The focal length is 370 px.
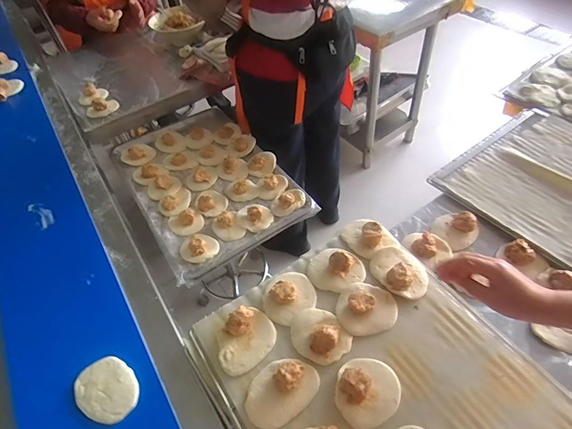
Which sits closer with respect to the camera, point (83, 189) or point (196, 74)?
point (83, 189)

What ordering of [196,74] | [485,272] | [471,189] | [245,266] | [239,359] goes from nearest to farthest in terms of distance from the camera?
[485,272]
[239,359]
[471,189]
[196,74]
[245,266]

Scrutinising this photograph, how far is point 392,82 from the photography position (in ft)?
6.820

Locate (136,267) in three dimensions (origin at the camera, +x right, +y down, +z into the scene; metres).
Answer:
(-0.287, 0.103, 0.720)

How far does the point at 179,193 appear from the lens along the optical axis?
3.502 feet

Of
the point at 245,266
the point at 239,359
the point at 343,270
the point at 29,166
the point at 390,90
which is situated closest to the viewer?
the point at 239,359

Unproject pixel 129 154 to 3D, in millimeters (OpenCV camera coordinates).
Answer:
(-484, -187, 1154)

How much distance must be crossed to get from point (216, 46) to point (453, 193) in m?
0.952

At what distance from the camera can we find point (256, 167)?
1106mm

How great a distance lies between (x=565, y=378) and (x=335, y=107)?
99.9 centimetres

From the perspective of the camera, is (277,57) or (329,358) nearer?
(329,358)

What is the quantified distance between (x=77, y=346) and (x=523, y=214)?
2.856ft

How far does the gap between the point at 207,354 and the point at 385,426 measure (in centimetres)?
28.1

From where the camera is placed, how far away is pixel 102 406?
21.80 inches

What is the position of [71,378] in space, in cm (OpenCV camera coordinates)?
(-33.8, 25.8, 58.6)

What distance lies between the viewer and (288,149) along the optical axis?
121.3cm

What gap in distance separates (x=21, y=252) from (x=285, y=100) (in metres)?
0.742

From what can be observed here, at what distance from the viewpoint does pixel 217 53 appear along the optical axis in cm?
129.1

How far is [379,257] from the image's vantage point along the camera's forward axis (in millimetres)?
673

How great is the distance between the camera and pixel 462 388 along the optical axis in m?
0.524

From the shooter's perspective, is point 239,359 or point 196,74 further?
point 196,74

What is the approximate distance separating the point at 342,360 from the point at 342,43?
838 millimetres

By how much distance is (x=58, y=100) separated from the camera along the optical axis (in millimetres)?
1151
